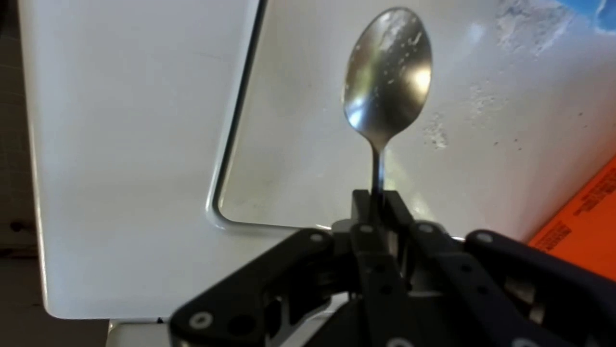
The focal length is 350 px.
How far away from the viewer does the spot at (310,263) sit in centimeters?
11.1
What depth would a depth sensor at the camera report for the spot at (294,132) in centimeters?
18.6
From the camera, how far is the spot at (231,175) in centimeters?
19.5
